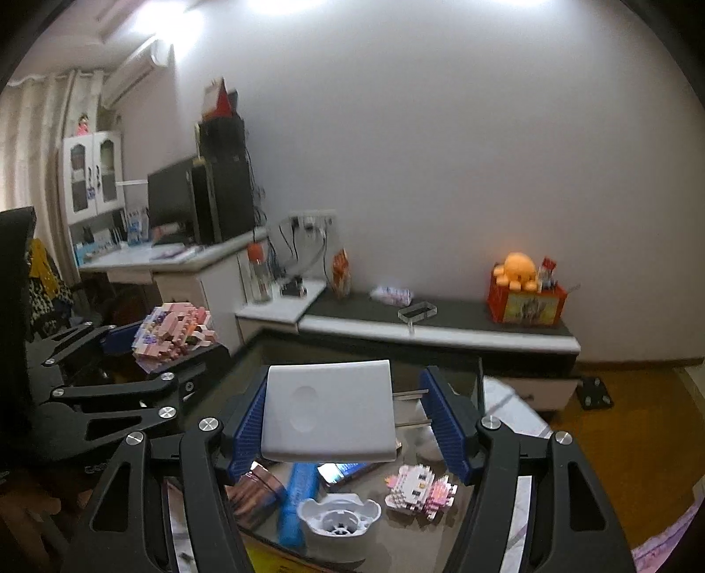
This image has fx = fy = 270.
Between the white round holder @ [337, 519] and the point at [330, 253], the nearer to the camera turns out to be the white round holder @ [337, 519].
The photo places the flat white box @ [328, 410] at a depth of 3.5 in.
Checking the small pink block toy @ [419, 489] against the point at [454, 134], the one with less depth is the small pink block toy @ [419, 489].
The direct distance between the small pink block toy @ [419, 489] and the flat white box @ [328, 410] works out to 5.7 in.
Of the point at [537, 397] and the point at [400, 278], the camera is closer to the point at [537, 397].
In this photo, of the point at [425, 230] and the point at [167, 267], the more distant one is the point at [425, 230].
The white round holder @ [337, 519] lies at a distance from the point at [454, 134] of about 47.3 in.
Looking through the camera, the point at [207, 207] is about 38.3 in away.
